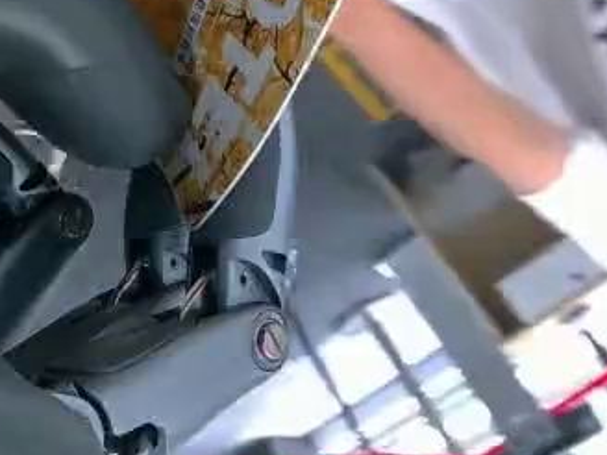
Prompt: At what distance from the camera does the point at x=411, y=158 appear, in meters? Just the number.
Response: 2.97

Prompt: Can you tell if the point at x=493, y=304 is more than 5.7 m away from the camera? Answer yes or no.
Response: no

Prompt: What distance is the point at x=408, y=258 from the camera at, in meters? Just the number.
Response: 3.50

